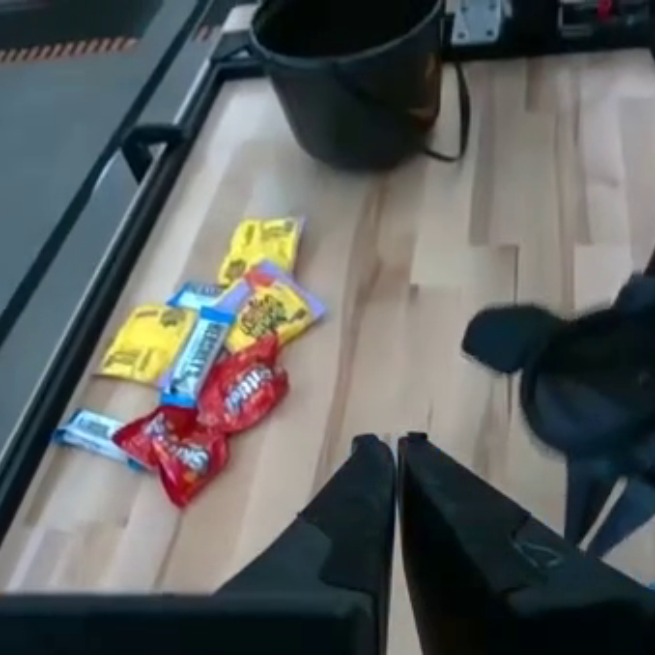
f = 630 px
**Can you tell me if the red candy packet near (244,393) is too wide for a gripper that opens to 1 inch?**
Yes

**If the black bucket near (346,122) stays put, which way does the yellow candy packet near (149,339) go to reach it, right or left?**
Right

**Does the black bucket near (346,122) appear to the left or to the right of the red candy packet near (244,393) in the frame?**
Right

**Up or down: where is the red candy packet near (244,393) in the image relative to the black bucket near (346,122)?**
Down

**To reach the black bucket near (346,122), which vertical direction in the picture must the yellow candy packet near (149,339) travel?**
Up

